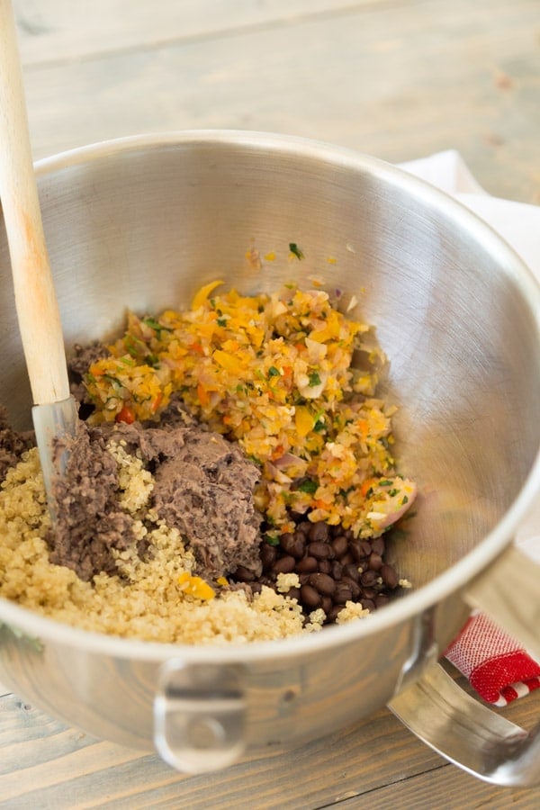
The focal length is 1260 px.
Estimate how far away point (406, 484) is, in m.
0.59
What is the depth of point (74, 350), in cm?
61.5
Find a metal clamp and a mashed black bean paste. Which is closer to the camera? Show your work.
Metal clamp: pixel (199, 715), depth ≈ 43.6 cm
Mashed black bean paste: pixel (175, 495), depth ≈ 55.9 cm
Depths: 43.6 < 55.9
Closer: metal clamp
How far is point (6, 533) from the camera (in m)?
0.54
